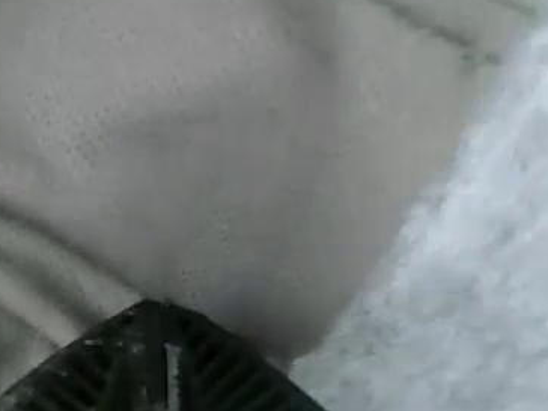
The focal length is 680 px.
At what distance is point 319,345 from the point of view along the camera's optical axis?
119 millimetres

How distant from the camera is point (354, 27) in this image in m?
0.095

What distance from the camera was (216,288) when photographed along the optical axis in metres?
0.113

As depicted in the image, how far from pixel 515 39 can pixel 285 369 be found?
0.064m

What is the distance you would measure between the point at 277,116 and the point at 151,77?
19 mm

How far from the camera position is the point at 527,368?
122mm

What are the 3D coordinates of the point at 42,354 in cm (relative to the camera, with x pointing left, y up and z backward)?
(4.1, -2.6, -11.7)

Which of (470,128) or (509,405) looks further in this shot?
(509,405)

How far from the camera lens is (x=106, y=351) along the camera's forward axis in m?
0.109

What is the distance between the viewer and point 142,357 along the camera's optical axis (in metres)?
0.113

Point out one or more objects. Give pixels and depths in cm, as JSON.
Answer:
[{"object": "olive shirt", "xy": [115, 109], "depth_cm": 9.8}]

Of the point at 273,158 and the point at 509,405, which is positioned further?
the point at 509,405

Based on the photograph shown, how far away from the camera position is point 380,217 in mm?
107

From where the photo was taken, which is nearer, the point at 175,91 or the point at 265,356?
the point at 175,91

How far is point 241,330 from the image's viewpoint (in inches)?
4.56

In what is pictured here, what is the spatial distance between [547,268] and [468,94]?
0.033m

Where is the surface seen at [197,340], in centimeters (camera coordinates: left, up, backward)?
(1.3, -2.3, -11.3)

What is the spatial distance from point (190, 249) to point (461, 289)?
4.5 cm
